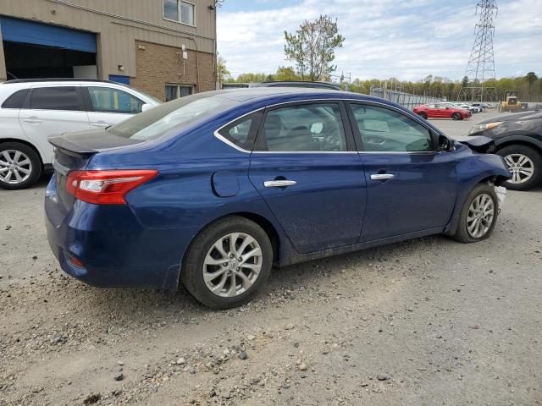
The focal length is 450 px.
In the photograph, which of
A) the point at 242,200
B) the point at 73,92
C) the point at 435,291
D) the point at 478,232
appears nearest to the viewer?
the point at 242,200

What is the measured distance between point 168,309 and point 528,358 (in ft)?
7.97

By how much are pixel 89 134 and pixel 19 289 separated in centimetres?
135

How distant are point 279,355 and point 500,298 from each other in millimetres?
1985

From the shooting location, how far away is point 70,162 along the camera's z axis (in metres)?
2.99

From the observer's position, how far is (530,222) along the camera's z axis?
5820 millimetres

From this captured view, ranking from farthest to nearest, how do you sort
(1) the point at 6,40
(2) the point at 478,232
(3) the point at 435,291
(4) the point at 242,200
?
(1) the point at 6,40, (2) the point at 478,232, (3) the point at 435,291, (4) the point at 242,200

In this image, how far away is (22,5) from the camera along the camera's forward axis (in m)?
12.4

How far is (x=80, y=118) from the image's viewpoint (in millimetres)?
7250

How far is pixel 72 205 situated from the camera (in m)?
2.88

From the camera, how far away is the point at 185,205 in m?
2.89

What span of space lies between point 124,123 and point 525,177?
679 cm

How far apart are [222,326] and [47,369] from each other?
1.09 metres

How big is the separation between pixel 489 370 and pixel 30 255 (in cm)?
394

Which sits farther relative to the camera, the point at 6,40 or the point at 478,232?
the point at 6,40

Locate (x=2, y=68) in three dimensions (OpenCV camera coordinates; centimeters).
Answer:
(-698, -351, 1168)

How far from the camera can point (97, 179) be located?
8.98ft

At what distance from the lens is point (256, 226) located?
3252 mm

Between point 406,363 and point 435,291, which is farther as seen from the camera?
point 435,291

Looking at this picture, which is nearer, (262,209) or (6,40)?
(262,209)

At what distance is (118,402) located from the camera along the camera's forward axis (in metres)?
2.36

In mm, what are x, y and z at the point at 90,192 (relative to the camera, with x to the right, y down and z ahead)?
(-1109, -65, 2760)

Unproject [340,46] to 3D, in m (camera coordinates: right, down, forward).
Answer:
(5.26, -11.83, 33.88)
